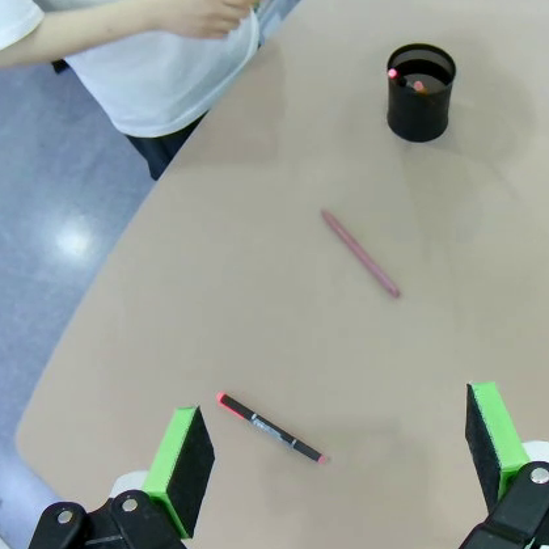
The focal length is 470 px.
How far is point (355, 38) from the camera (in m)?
0.672
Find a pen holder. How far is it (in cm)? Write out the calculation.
Pixel: (419, 68)
Opposite edges: (389, 92), (450, 92)
Size in the image = 450 - 389 = 61 px
Real size ≈ 7.2 cm
Depth = focal length · real size / size in the image = 470 · 7.2 / 61 = 55.5 cm
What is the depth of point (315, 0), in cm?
71.1
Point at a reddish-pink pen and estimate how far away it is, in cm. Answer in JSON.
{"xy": [329, 218], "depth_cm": 57.8}
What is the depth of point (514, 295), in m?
0.523
